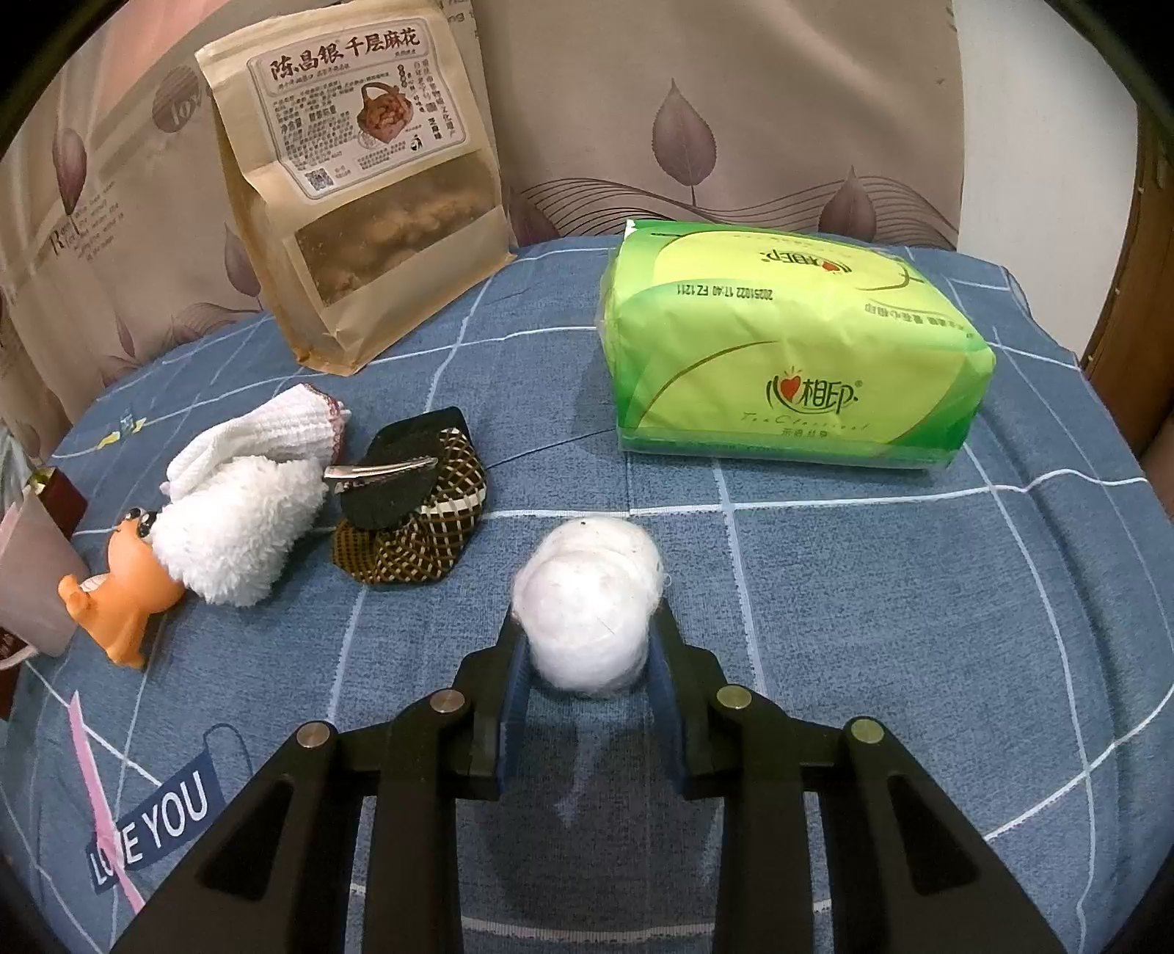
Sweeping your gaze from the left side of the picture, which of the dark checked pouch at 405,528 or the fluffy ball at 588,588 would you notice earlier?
The dark checked pouch.
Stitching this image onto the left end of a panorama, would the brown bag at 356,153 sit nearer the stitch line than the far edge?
No.
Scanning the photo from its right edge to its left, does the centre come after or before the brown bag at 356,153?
Before.
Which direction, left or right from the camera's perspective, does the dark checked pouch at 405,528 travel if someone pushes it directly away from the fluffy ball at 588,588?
Left.
